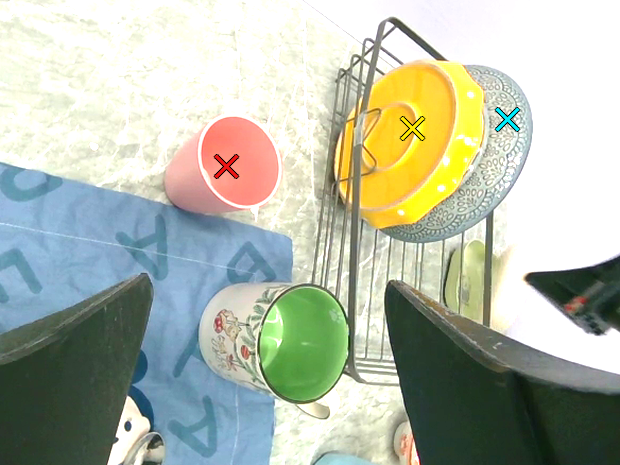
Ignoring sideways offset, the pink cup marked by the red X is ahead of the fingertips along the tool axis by 22.6 cm.
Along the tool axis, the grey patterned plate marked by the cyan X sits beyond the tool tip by 26.9 cm.
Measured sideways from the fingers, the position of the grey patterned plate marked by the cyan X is 22.3 cm right.
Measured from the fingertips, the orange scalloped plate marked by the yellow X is 34.7 cm away.
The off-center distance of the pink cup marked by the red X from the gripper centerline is 5.2 cm left.
